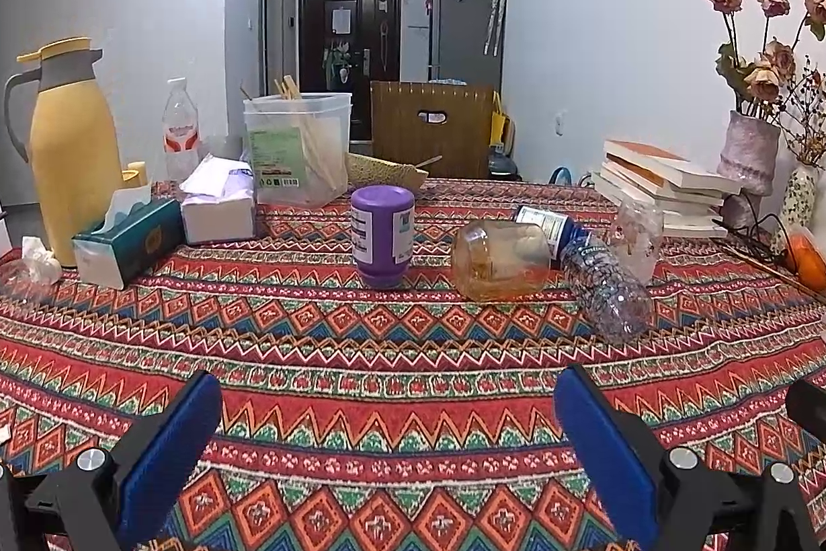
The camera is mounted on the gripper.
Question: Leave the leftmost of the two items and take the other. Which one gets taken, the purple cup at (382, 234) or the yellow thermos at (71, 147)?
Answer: the purple cup

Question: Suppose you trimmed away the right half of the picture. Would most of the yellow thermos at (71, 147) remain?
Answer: yes

